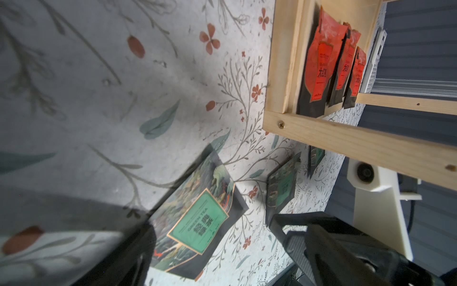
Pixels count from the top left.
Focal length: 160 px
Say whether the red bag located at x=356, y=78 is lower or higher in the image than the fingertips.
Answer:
higher
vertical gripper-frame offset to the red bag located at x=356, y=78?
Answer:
6 centimeters up
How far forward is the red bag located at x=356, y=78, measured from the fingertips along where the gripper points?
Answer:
roughly 23 centimeters
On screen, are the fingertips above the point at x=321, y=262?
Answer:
yes
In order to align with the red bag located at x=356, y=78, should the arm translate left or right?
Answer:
right
